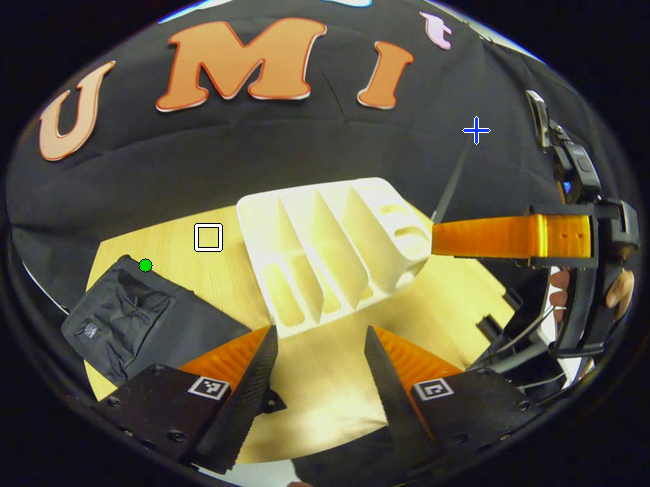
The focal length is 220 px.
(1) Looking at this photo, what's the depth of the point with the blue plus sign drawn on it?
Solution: About 75.4 cm
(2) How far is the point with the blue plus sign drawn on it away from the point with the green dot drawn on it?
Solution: About 149.9 cm
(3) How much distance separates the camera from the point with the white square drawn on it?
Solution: About 56.6 cm
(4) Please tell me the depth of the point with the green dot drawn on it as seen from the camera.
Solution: About 45.2 cm
